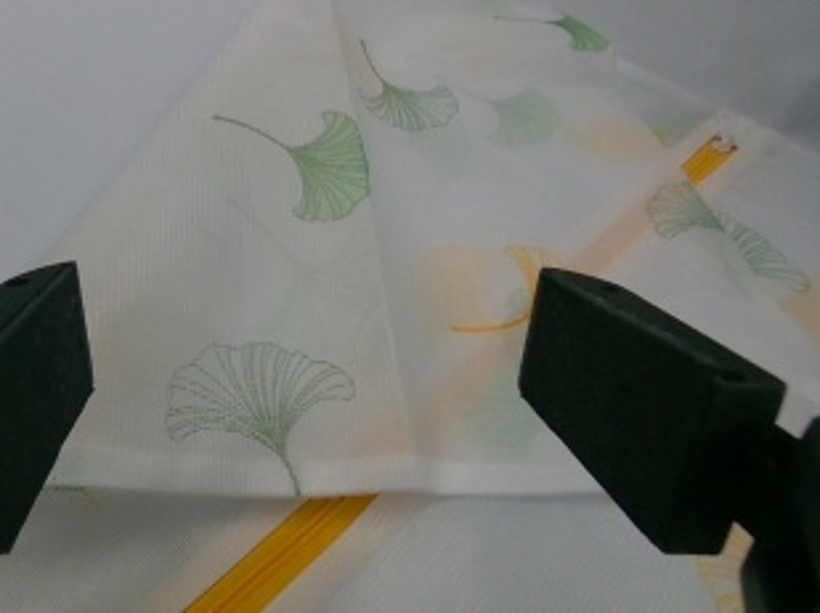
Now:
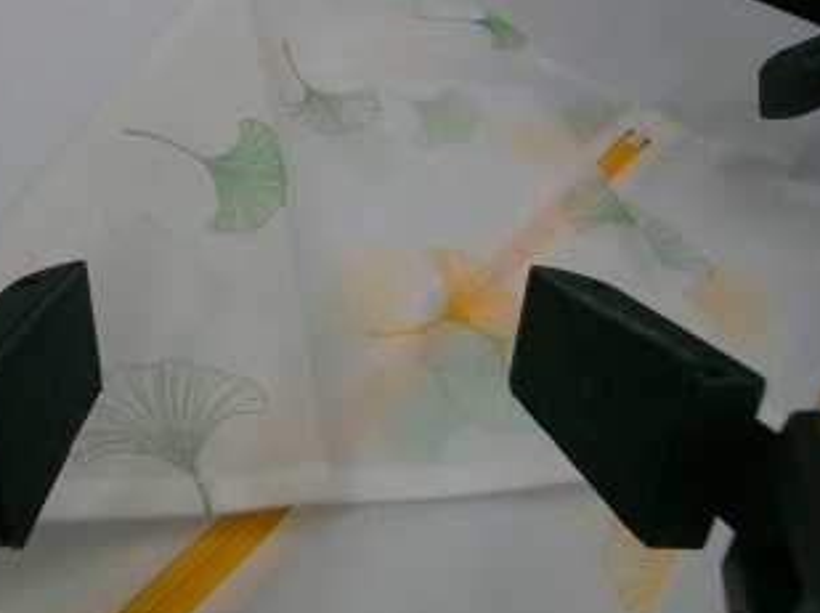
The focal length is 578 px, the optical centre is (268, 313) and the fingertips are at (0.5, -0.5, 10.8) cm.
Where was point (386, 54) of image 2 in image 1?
[462, 53]
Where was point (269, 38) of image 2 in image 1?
[347, 34]
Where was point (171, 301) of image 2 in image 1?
[258, 285]
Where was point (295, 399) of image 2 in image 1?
[382, 388]
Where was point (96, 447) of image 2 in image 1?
[190, 423]
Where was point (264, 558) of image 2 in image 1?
[350, 544]
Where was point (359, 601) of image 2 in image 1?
[448, 592]
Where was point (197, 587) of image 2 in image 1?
[286, 568]
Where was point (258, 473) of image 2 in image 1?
[346, 459]
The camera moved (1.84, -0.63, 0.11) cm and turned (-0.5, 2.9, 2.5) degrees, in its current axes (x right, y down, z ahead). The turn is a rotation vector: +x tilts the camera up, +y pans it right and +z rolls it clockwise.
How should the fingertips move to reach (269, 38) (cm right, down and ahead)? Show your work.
In image 1: (347, 34)
Lens distortion: small
Without the rotation = (347, 34) rotated by (0.5, -2.9, -2.5) degrees = (305, 27)
Parallax in x = 305 - 269 = 36 px
Pixels from centre = 305 - 268 = 37 px
Depth = (focal length * move right - pixels from centre * move ahead) / parallax = (578 * 1.84 - 37 * 0.11) / 36 = (1063.52 - 4.07) / 36 = 1059.45 / 36 = 29.4 cm
Right of the camera = (x - centre x) * depth / focal length = (269 - 268) * 29.4 / 578 = 0.1 cm
Down from the camera = (y - centre y) * depth / focal length = (38 - 313) * 29.4 / 578 = -14.0 cm
From the fingertips = (right, down, depth) - fingertips = (0.1, -14.0, 29.4) - (0.5, -0.5, 10.8) = (-0.4, -13.5, 18.6) cm
If I closed now, would that point be between the fingertips? no
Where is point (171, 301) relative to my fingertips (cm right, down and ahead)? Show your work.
In image 1: (258, 285)
Lens distortion: small
Without the rotation = (258, 285) rotated by (0.5, -2.9, -2.5) degrees = (227, 281)
Parallax in x = 227 - 171 = 56 px
Pixels from centre = 227 - 268 = -41 px
Depth = (focal length * move right - pixels from centre * move ahead) / parallax = (578 * 1.84 - (-41) * 0.11) / 56 = (1063.52 - (-4.51)) / 56 = 1068.03 / 56 = 19.1 cm
Right of the camera = (x - centre x) * depth / focal length = (171 - 268) * 19.1 / 578 = -3.2 cm
Down from the camera = (y - centre y) * depth / focal length = (301 - 313) * 19.1 / 578 = -0.4 cm
From the fingertips = (right, down, depth) - fingertips = (-3.2, -0.4, 19.1) - (0.5, -0.5, 10.8) = (-3.7, 0.1, 8.3) cm
If I closed now, would that point be between the fingertips? no
